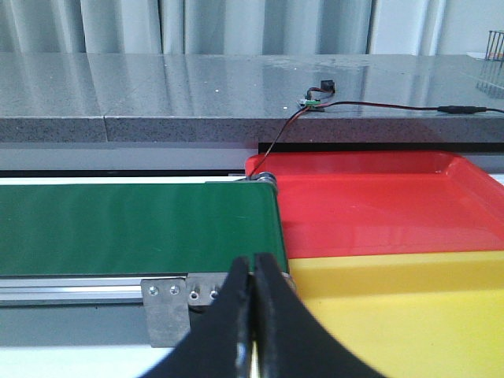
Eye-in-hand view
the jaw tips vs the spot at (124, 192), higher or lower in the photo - lower
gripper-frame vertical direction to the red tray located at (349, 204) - down
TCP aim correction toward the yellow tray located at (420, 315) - right by 15 centimeters and down by 16 centimeters
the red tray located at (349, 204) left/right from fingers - right by 13 centimeters
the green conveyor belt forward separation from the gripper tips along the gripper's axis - 21 centimeters
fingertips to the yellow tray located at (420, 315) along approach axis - 18 centimeters
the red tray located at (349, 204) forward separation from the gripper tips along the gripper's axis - 38 centimeters
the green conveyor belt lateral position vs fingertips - left by 15 centimeters
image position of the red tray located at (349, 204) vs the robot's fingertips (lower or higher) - higher
